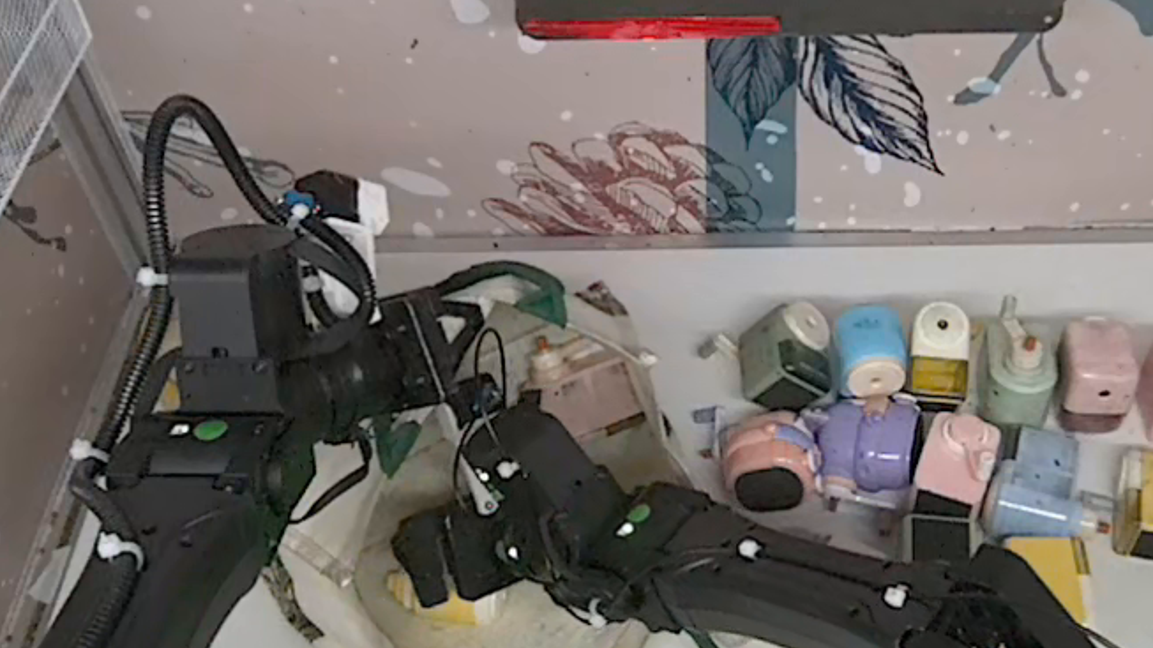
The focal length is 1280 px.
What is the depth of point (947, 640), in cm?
64.7
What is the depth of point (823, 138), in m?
1.20
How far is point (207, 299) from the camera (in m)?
0.64
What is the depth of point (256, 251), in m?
0.65
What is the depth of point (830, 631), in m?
0.67
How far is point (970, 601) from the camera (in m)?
0.65
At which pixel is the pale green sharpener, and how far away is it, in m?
(1019, 389), 1.047 m
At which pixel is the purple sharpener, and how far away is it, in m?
(880, 449), 1.010 m
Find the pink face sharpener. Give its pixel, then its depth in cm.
(767, 456), 100.1 cm
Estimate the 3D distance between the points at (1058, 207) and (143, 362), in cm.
90.0
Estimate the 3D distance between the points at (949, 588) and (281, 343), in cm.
36.5
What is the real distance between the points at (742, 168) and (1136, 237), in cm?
39.9
